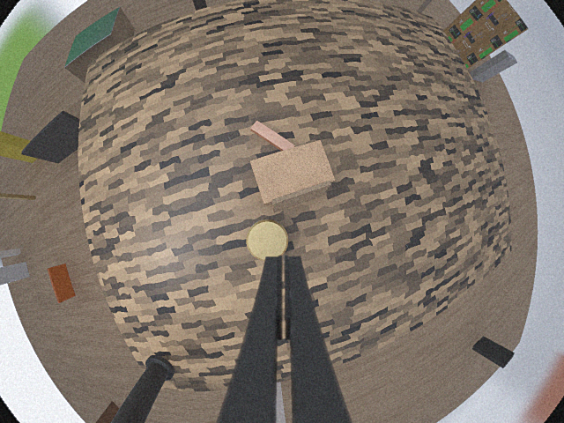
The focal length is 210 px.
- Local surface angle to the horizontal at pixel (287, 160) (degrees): 0
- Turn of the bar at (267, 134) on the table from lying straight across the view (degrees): 35
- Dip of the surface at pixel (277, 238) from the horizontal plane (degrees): 0
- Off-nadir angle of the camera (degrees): 4
